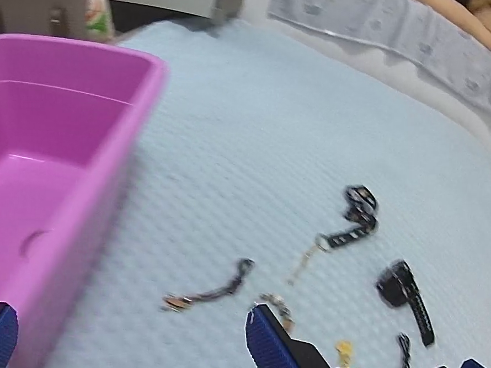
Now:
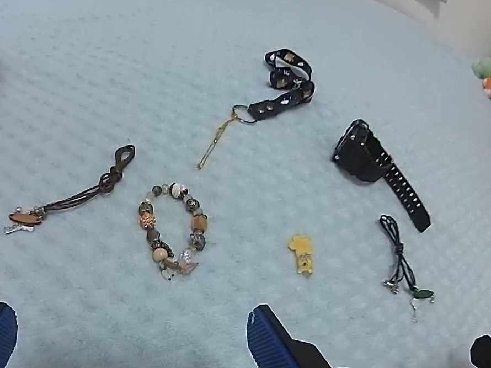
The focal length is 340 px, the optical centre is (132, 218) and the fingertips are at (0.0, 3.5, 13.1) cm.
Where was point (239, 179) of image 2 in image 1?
[314, 296]
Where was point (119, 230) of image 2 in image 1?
[239, 322]
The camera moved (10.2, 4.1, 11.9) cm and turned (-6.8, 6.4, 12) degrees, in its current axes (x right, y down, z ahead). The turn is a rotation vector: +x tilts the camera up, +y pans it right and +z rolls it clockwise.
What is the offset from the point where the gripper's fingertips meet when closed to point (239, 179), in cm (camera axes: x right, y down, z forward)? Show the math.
In image 1: (314, 296)
Lens distortion: too large to triangulate
Depth ~ 27.9 cm
Right of the camera ~ 9.2 cm
Down from the camera ~ -3.3 cm
Offset = (right, down, depth) - fingertips = (9.2, -3.3, 27.9) - (0.0, 3.5, 13.1) = (9.2, -6.8, 14.8) cm
Would closing now pinch that exact spot? no
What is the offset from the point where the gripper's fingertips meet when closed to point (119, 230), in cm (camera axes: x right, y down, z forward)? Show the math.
In image 1: (239, 322)
Lens distortion: too large to triangulate
Depth ~ 24.7 cm
Right of the camera = (x - centre x) * depth / focal length = (119 - 132) * 24.7 / 340 = -0.9 cm
Down from the camera = (y - centre y) * depth / focal length = (230 - 218) * 24.7 / 340 = 0.9 cm
Offset = (right, down, depth) - fingertips = (-0.9, 0.9, 24.7) - (0.0, 3.5, 13.1) = (-0.9, -2.6, 11.6) cm
Would closing now pinch that exact spot? no
